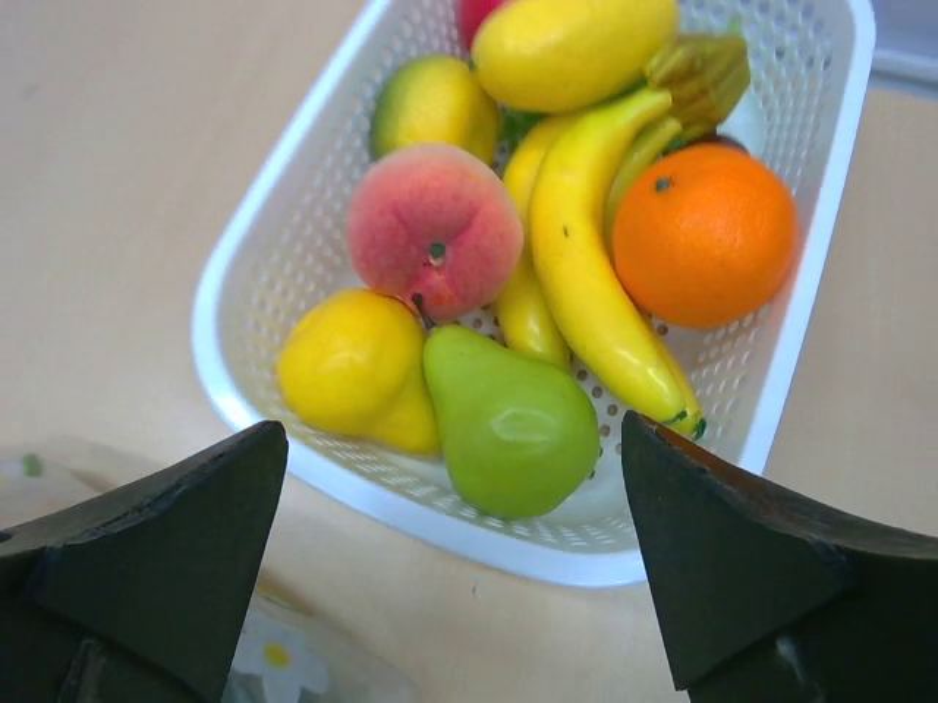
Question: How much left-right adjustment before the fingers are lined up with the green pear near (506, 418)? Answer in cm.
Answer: Right 1.9 centimetres.

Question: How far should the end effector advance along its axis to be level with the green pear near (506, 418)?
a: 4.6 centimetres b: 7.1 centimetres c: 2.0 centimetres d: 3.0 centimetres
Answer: a

